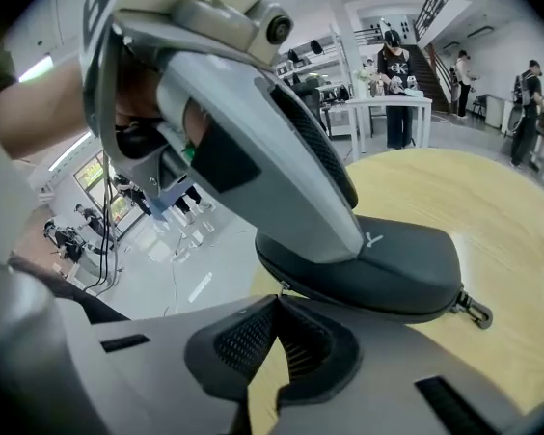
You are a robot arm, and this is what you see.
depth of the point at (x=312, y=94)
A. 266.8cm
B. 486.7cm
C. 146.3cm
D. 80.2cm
C
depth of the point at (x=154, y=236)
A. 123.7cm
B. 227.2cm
B
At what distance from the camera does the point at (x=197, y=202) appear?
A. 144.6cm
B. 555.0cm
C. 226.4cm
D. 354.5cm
C
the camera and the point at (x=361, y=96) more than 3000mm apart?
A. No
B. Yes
A
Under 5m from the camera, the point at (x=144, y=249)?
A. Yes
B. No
A
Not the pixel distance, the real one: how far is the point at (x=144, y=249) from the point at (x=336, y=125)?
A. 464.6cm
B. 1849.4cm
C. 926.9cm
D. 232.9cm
A
